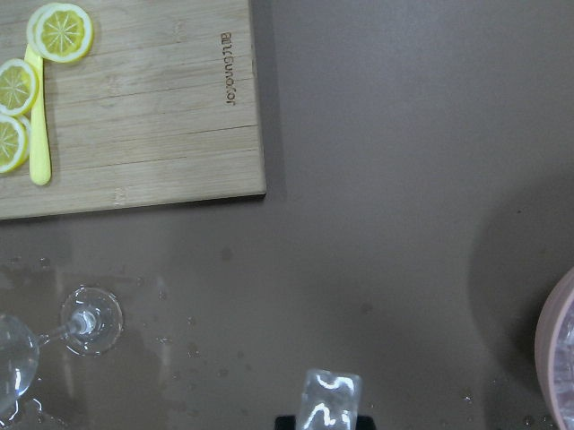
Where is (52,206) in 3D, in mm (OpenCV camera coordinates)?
(-237, -7, 417)

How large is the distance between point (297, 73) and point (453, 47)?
14.6 centimetres

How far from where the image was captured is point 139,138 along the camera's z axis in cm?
40.5

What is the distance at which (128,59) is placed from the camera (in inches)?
16.07

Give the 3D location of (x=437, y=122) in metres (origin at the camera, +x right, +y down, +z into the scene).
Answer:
(0.137, -0.084, 0.382)

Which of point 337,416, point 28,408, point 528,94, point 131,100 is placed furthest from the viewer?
point 28,408

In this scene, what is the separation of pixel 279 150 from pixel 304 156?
2.5cm

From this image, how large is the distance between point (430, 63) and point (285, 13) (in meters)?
0.146

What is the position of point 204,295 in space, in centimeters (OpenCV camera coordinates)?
(-8.3, 8.1, 41.0)

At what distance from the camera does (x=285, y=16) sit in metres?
0.404

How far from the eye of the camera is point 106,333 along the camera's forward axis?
0.421 meters

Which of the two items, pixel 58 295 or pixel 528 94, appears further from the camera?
pixel 58 295

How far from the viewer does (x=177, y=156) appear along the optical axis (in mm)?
400

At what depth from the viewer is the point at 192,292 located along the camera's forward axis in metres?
0.412

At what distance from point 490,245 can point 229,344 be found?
261 millimetres

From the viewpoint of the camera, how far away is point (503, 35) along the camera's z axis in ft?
1.231

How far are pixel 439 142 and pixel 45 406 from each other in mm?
478

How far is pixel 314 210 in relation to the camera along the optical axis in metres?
0.397

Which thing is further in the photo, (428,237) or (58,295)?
(58,295)

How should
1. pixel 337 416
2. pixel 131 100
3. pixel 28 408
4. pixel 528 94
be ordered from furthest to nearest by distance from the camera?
pixel 28 408
pixel 131 100
pixel 528 94
pixel 337 416

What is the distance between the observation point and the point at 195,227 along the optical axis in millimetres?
413

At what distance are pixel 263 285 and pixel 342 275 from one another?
0.077 metres
